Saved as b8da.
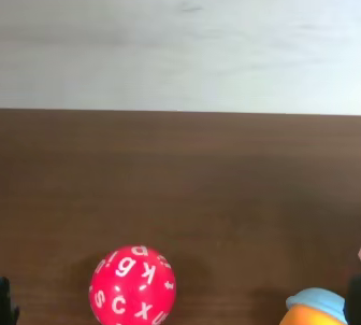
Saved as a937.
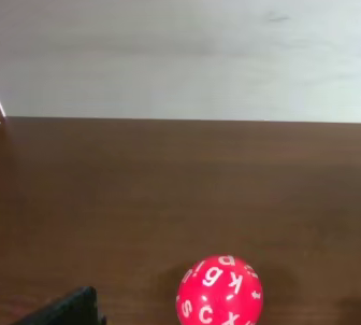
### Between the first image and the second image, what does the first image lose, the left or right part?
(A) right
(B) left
(B) left

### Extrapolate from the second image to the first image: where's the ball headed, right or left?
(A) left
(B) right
(A) left

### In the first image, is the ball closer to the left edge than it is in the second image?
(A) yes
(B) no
(A) yes

